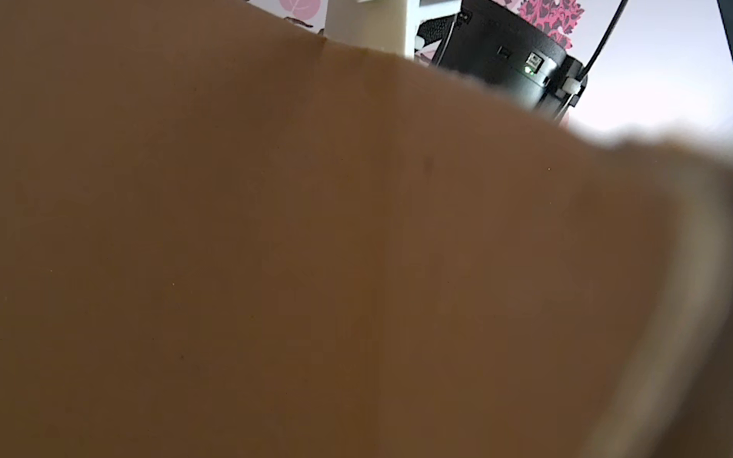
Between the spot at pixel column 8, row 68 and the spot at pixel column 687, row 3, the one more in the foreground is the spot at pixel column 8, row 68.
Seen from the camera, the spot at pixel column 552, row 23 lies at a depth of 63.7 cm.
The distance between the lens and the spot at pixel column 644, row 84 is 68.2 cm.
From the lens, the spot at pixel column 611, row 71 is about 66.9 cm away.
The vector from the spot at pixel column 687, row 3 to the spot at pixel column 499, row 64 has a length of 55.9 cm.
The camera is separated from the spot at pixel column 570, row 8 by 63.5 cm.
